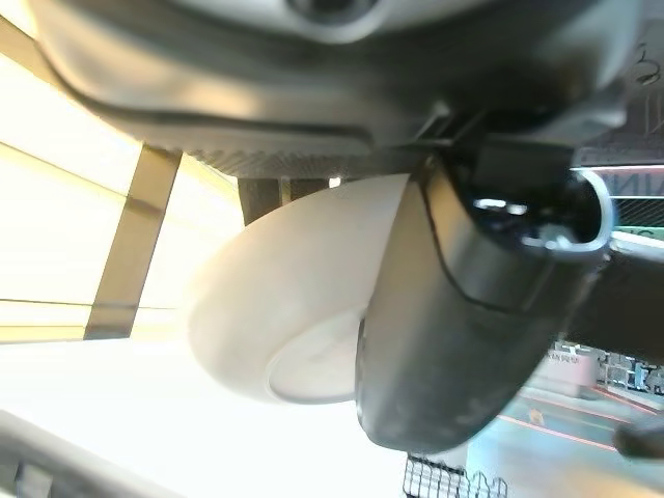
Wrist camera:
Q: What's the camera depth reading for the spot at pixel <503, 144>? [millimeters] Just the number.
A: 54
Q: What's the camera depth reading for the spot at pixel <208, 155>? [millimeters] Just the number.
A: 63
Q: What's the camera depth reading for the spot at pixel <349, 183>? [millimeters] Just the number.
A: 89
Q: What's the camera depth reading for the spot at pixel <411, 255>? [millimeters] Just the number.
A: 63
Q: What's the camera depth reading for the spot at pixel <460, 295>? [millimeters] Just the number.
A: 55
